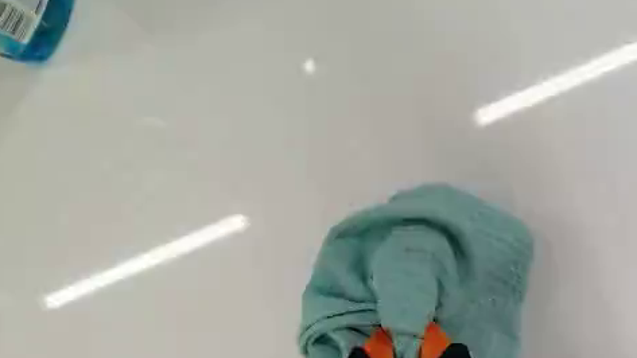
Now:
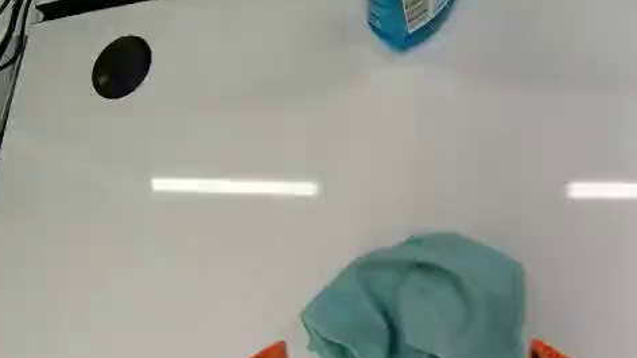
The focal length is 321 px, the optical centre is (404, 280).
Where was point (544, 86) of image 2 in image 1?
[172, 30]
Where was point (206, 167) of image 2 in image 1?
out of view
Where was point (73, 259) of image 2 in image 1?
out of view
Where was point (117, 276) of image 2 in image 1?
out of view
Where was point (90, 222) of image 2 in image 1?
out of view
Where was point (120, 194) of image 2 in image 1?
out of view
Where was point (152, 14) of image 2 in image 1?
out of view
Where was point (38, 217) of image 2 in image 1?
out of view
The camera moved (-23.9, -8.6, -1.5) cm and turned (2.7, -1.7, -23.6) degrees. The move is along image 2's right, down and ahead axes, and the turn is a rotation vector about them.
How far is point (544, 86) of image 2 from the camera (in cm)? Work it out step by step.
Match in image 1: (172, 30)
Lens distortion: small
Without the rotation = (172, 30) rotated by (-2.7, 1.7, 23.6) degrees = (304, -8)
Shift in x = 304 − 544 = -240 px
Pixels from centre = 304 − 404 = -100 px
Depth = (focal length × move right − pixels from centre × move ahead) / shift = (321 × (-23.9) − (-100) × (-1.5)) / (-240) = (-7671.9 − 150) / (-240) = -7821.9 / (-240) = 32.6 cm
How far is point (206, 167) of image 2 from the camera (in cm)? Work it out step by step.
Match in image 1: out of view, so can't triangulate
Depth ≈ 35.9 cm
